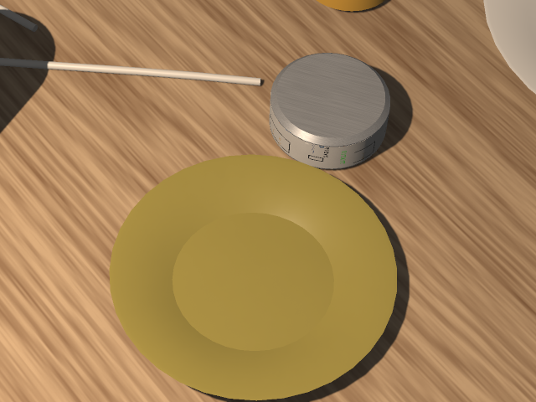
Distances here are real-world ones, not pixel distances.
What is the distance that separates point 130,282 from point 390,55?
28.1 centimetres

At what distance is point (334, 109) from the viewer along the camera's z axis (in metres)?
0.923

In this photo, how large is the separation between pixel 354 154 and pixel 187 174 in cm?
11.8

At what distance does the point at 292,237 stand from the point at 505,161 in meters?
0.169

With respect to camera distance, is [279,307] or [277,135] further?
[277,135]

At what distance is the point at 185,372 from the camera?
82.5 centimetres

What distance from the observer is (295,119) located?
917 mm

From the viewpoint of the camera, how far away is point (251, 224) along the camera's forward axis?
2.962ft

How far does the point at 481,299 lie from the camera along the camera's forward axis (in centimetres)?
88.0

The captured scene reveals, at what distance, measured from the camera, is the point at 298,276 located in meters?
0.880

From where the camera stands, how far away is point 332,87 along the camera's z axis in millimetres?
934

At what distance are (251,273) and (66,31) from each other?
25.7cm

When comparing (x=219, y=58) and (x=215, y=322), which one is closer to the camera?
(x=215, y=322)

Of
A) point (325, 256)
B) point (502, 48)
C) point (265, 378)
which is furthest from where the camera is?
point (502, 48)

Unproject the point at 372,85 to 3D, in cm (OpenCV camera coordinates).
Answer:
(7.4, -8.2, 93.7)

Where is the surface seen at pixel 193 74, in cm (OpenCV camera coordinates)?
(-5.5, -9.4, 97.5)

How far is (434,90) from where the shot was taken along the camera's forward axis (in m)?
0.981

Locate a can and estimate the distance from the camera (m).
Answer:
(329,110), 0.922 m
